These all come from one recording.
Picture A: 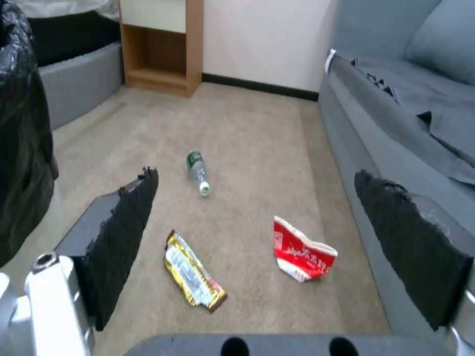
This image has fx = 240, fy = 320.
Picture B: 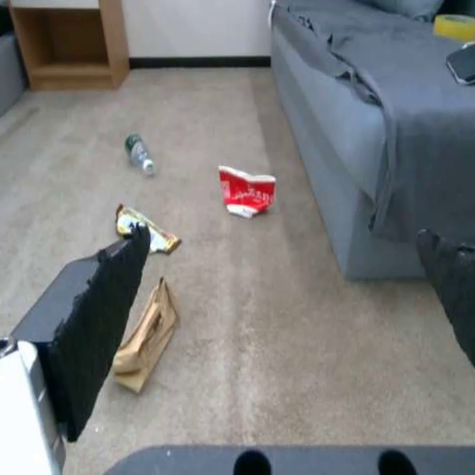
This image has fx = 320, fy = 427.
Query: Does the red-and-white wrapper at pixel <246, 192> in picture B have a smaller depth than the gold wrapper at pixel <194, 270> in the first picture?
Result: no
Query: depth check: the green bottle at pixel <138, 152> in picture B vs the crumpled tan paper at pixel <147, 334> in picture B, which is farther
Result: the green bottle
